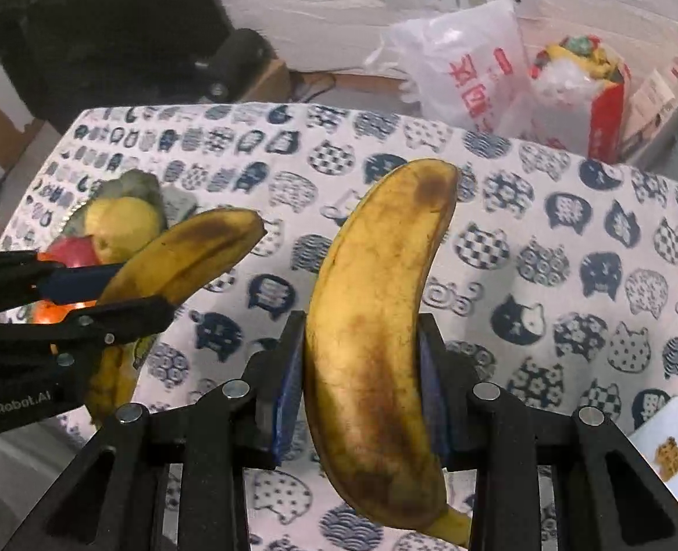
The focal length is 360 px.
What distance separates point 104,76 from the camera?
0.614 metres

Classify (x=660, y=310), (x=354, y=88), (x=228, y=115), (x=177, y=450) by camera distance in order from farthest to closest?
(x=354, y=88)
(x=228, y=115)
(x=660, y=310)
(x=177, y=450)

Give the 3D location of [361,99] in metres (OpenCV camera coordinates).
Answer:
(0.056, -0.467, 0.872)

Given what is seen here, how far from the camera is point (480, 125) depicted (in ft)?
2.017

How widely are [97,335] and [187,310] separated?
0.153 m

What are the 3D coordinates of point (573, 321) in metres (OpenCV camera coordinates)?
(0.162, 0.037, 0.212)

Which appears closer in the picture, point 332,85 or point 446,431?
point 446,431

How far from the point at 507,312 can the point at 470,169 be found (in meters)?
0.116

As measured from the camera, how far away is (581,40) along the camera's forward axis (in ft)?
1.430

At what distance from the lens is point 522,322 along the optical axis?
22.5cm

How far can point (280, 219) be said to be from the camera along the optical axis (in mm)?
289

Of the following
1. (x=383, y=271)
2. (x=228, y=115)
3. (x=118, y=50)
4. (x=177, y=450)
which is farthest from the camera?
(x=118, y=50)

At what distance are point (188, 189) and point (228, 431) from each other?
34.7 cm

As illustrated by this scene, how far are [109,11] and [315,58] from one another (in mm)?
586

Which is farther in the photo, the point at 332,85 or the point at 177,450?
the point at 332,85

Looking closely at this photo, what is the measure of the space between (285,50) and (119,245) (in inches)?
34.78

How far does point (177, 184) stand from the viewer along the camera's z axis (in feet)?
1.227

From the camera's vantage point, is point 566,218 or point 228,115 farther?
point 228,115

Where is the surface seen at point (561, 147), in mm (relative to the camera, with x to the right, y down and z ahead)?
(393, -217, 513)

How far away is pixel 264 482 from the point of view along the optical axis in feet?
0.714

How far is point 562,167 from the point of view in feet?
0.771

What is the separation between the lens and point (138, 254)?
160 mm

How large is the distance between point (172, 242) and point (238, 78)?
83.2cm
